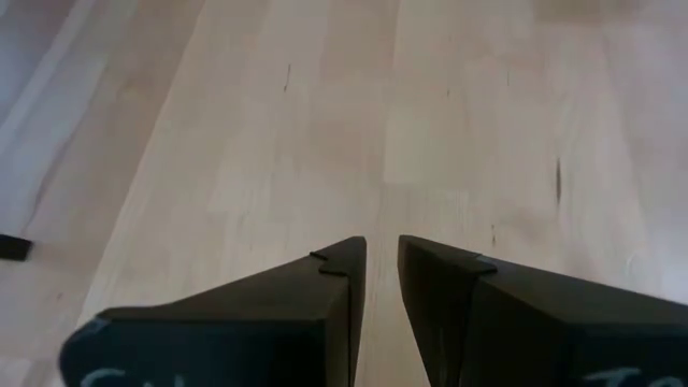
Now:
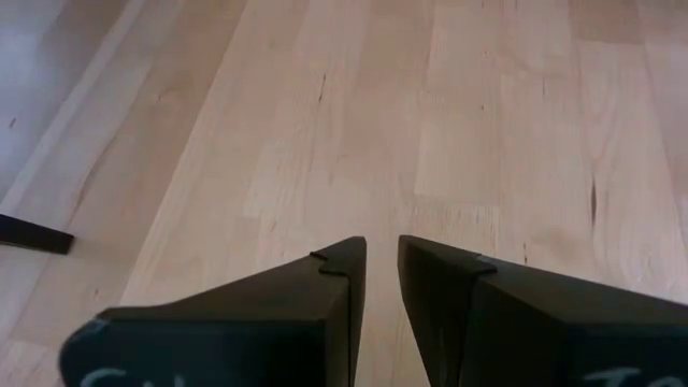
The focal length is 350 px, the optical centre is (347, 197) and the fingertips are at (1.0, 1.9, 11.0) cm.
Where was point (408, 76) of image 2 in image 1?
[373, 66]
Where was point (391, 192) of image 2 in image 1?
[361, 182]
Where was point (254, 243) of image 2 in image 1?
[222, 238]
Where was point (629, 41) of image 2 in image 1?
[589, 24]
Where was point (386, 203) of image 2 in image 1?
[356, 193]
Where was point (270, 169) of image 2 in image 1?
[237, 163]
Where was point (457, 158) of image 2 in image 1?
[425, 145]
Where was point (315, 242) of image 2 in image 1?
[286, 235]
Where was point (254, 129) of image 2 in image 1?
[219, 123]
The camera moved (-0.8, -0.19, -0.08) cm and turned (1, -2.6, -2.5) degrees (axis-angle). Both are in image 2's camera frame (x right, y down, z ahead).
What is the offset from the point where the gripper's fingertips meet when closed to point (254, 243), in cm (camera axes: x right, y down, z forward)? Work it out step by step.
Match in image 1: (222, 238)
Lens distortion: small
Without the rotation = (222, 238) rotated by (-1, 2.6, 2.5) degrees = (238, 238)
Parallax in x = 238 - 254 = -16 px
Pixels from centre = 238 - 347 = -109 px
Depth = (focal length * move right - pixels from centre * move ahead) / parallax = (350 * (-0.8) - (-109) * (-0.08)) / (-16) = (-280 - 8.72) / (-16) = -288.72 / (-16) = 18.0 cm
Right of the camera = (x - centre x) * depth / focal length = (254 - 347) * 18.0 / 350 = -4.8 cm
Down from the camera = (y - centre y) * depth / focal length = (243 - 197) * 18.0 / 350 = 2.4 cm
From the fingertips = (right, down, depth) - fingertips = (-4.8, 2.4, 18.0) - (1.0, 1.9, 11.0) = (-5.8, 0.5, 7.0) cm
Would the fingertips close on that exact spot? no
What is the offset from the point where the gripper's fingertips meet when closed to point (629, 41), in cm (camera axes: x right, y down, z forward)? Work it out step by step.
Match in image 1: (589, 24)
Lens distortion: small, but the parallax is too slight for a reliable depth
Estimated depth: about 23.6 cm
Right of the camera: about 19.4 cm
Down from the camera: about -10.7 cm
From the fingertips = (right, down, depth) - fingertips = (19.4, -10.7, 23.6) - (1.0, 1.9, 11.0) = (18.4, -12.6, 12.6) cm
Would the fingertips close on that exact spot? no
